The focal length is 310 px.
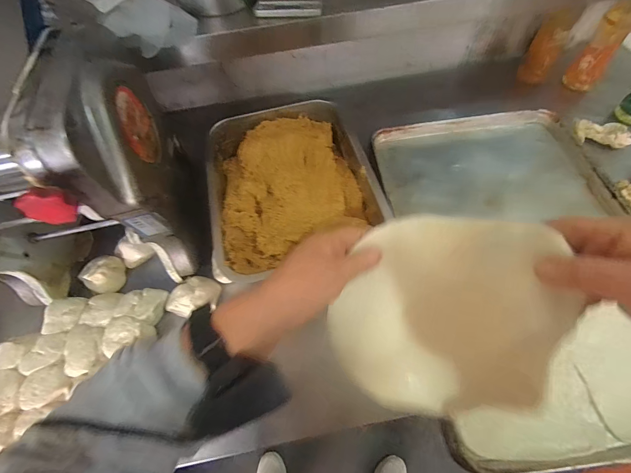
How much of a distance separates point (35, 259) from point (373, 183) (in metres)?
0.560

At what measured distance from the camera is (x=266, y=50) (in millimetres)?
780

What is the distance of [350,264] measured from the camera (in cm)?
28.2

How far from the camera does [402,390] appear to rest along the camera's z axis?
11.14 inches

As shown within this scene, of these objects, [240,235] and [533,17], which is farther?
[533,17]

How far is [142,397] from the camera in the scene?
233mm

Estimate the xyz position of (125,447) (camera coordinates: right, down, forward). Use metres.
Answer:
(-0.136, 0.151, 0.222)

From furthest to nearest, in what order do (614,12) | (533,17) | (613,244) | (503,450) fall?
(533,17), (614,12), (503,450), (613,244)

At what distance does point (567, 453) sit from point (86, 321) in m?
0.718

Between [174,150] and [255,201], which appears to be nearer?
[255,201]

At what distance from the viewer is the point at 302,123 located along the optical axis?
0.596 m

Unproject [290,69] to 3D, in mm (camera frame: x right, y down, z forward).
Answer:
(-67, -448, 833)

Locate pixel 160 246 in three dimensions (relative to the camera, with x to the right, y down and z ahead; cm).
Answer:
(-24.3, 1.5, 48.6)

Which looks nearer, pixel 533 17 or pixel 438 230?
pixel 438 230

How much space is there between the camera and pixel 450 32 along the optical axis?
83.1cm

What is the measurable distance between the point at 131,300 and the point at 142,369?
0.340 meters

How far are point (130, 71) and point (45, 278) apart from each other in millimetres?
365

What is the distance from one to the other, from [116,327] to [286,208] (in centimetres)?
33.4

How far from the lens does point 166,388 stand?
23.9 centimetres

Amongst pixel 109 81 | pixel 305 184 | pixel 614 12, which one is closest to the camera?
pixel 109 81

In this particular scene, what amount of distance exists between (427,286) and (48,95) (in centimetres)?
39.9

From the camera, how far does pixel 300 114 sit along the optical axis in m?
0.608

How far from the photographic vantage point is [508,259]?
0.234 m
